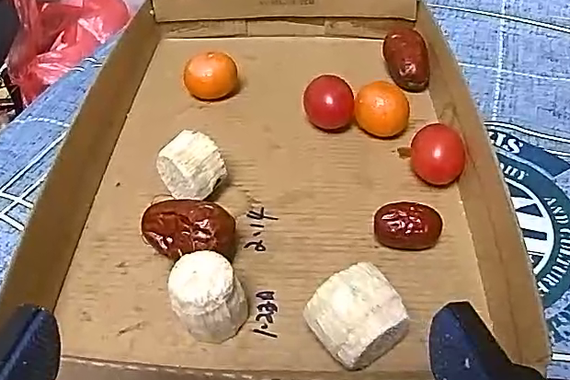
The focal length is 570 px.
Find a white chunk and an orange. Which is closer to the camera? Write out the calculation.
White chunk: pixel (355, 312), depth ≈ 19.5 cm
Orange: pixel (381, 109), depth ≈ 30.4 cm
Comparison: 19.5 < 30.4
Closer: white chunk
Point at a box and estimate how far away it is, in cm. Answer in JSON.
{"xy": [304, 191], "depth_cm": 28.6}
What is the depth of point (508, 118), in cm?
32.5
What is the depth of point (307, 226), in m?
0.268
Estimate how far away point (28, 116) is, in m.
0.364
